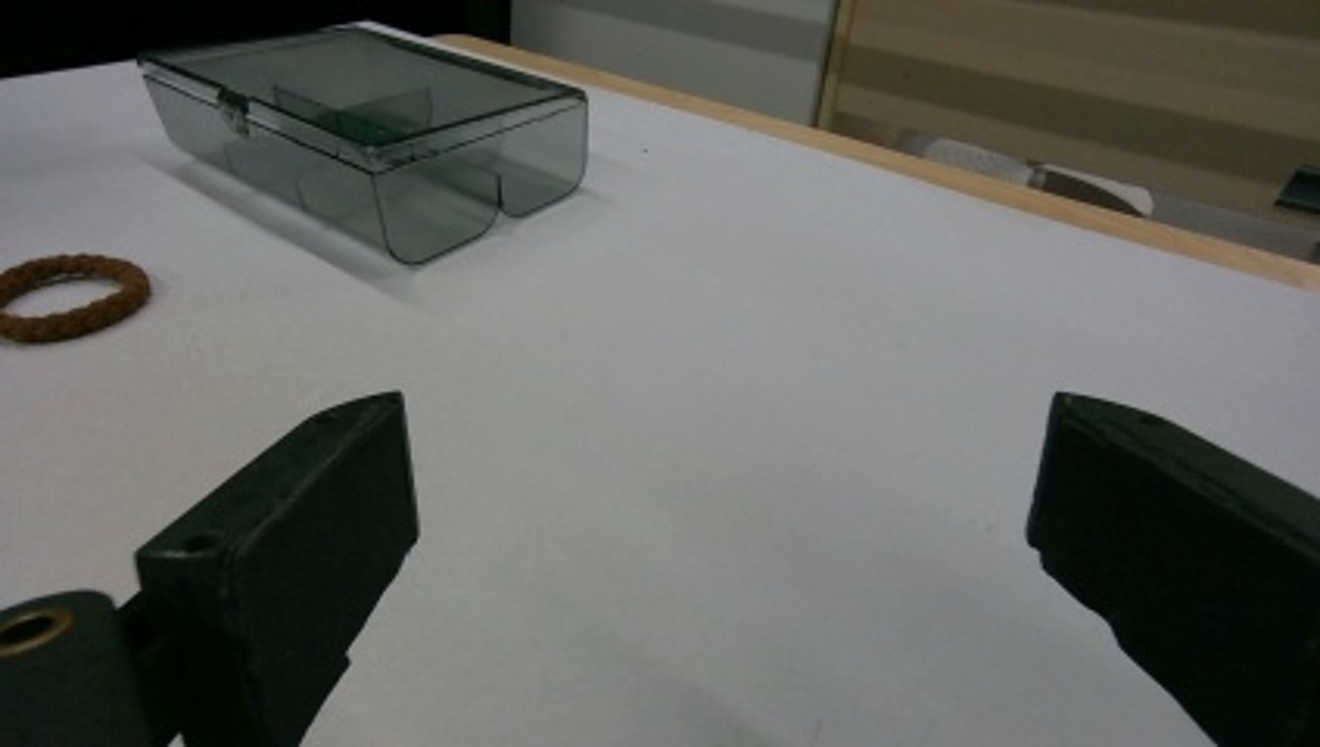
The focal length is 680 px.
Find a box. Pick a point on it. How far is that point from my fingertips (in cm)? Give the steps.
Where the fingertips would meet: at (711, 424), depth ≈ 11.2 cm
Box: at (365, 132), depth ≈ 26.0 cm
Forward = object depth - fingertip depth = 26.0 - 11.2 = 14.8 cm
Right of the fingertips ≈ -12.2 cm
Down from the fingertips ≈ -10.2 cm
Straight-line distance = √(forward² + right² + down²) = √(14.8² + (-12.2)² + (-10.2)²) = 21.7 cm
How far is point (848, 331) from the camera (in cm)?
26.2
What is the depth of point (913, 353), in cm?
25.3
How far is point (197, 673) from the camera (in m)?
0.057
